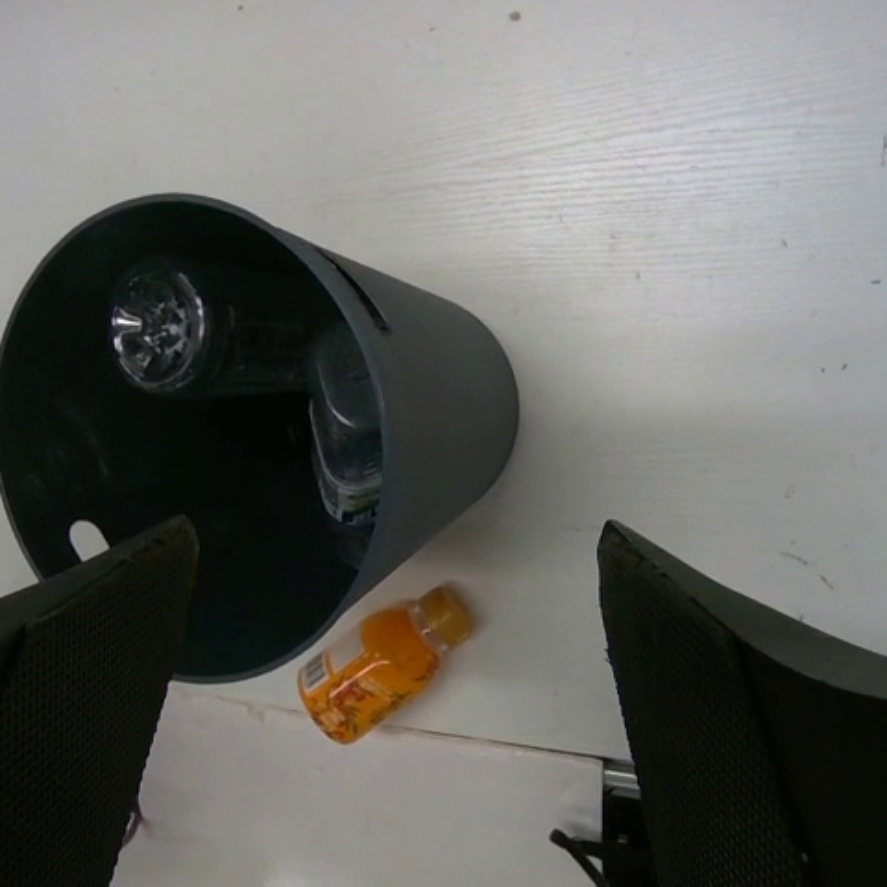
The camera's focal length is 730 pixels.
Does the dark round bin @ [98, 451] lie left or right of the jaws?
left

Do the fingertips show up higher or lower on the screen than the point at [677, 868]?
Higher

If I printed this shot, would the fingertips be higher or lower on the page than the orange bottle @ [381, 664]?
Higher

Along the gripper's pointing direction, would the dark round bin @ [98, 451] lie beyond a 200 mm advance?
No

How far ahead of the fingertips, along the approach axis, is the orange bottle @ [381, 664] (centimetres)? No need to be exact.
11

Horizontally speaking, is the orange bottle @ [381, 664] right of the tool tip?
No

